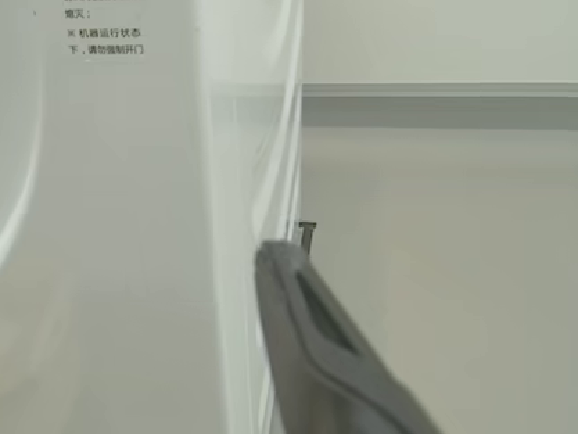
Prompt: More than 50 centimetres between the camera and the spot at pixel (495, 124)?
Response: Yes.

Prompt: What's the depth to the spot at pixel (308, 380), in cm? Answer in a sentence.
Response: From the lens, the spot at pixel (308, 380) is about 8.3 centimetres away.

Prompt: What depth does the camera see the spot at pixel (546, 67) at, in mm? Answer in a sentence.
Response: From the viewpoint of this photo, the spot at pixel (546, 67) is 893 millimetres away.

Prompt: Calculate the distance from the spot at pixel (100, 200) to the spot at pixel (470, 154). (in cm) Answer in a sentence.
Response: Measured point to point, the spot at pixel (100, 200) and the spot at pixel (470, 154) are 73.5 centimetres apart.

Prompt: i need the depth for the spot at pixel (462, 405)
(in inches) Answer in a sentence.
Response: Seen from the camera, the spot at pixel (462, 405) lies at a depth of 25.8 inches.

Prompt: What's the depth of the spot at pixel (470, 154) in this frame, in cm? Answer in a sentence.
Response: The spot at pixel (470, 154) lies at roughly 94.7 centimetres from the camera.

